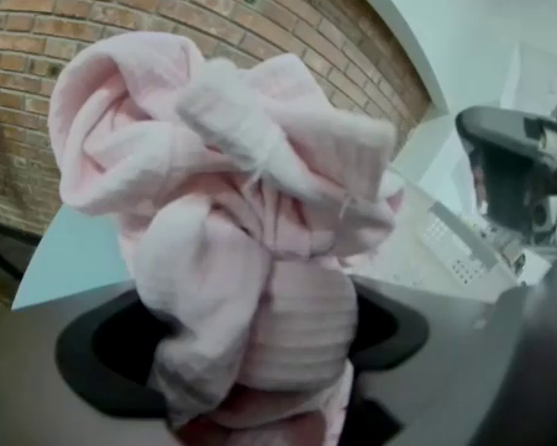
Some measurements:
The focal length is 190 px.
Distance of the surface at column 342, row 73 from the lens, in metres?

0.523 m

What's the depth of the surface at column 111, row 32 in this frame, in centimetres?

18.9 cm

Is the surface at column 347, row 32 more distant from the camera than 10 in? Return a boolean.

true

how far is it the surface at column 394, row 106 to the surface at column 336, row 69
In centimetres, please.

40.9 cm

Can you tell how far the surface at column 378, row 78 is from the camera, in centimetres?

58.4 cm

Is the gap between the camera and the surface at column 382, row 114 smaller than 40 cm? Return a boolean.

false

